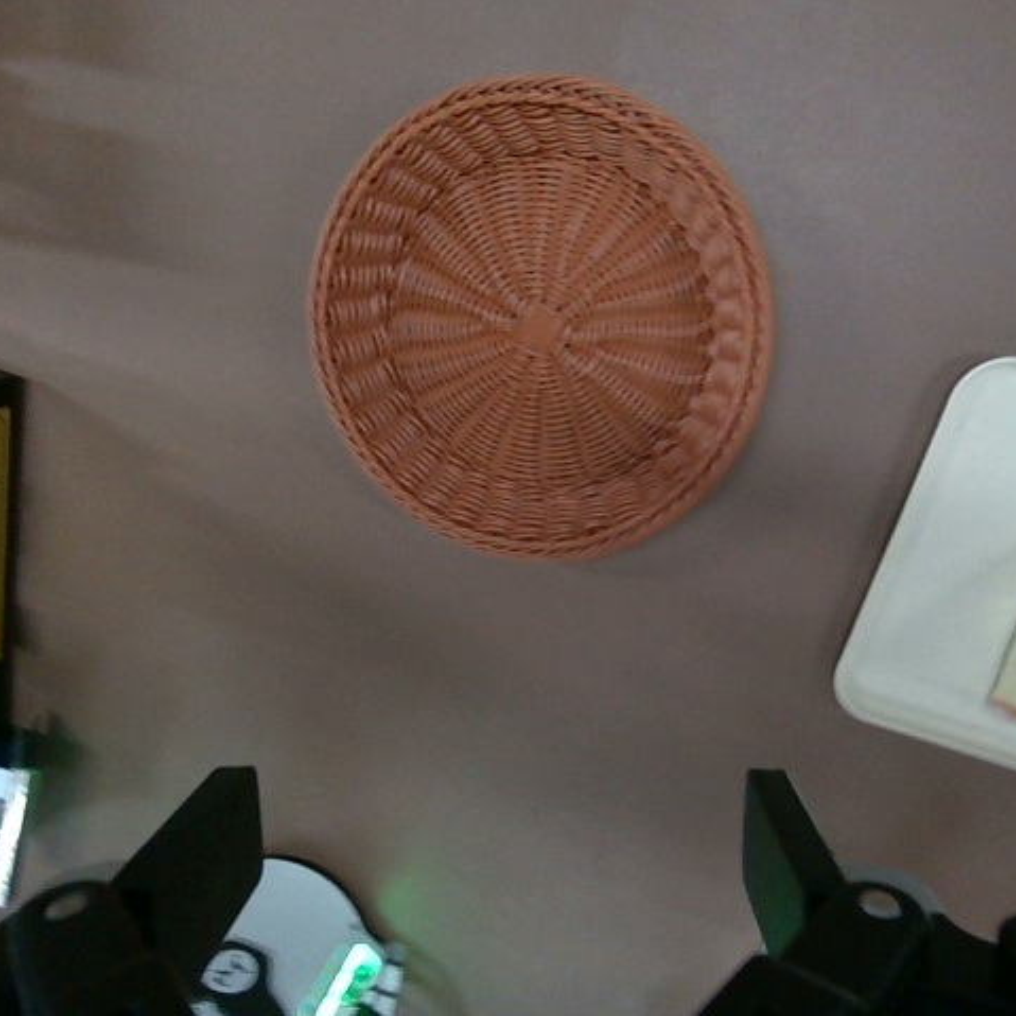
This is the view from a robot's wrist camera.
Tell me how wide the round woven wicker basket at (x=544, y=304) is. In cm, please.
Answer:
28.8
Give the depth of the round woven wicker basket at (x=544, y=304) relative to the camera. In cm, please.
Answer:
54.1
